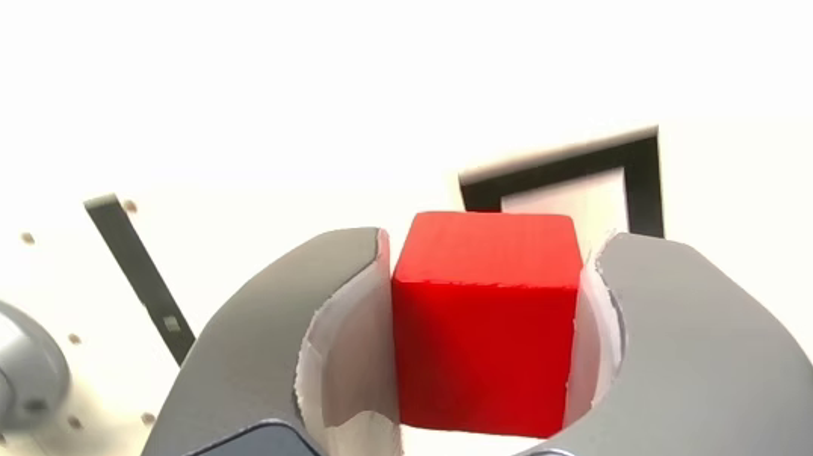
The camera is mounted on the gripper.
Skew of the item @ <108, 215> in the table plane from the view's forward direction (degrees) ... 17°
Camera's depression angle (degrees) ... 66°
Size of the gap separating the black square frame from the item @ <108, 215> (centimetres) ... 17.1 cm
